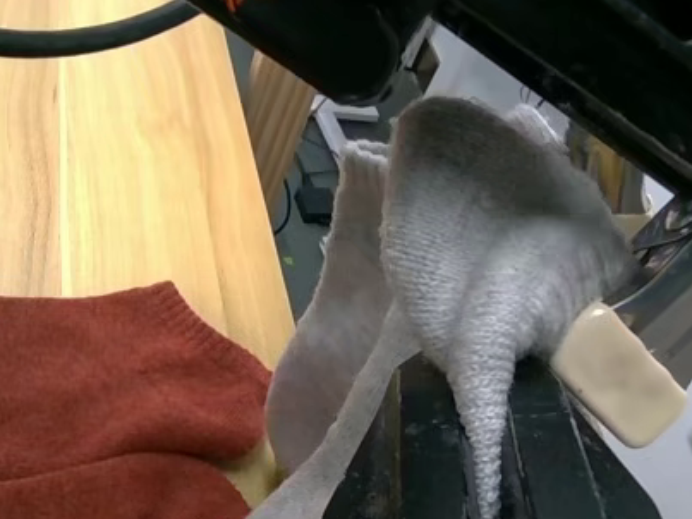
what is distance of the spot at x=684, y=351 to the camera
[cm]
Roughly 9cm from the viewpoint.
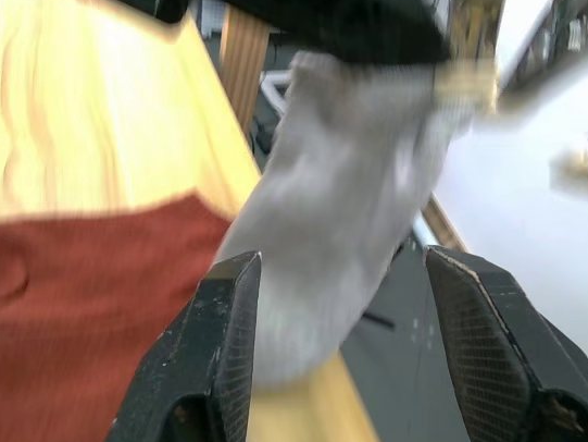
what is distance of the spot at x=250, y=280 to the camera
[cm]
Roughly 9cm from the viewpoint.
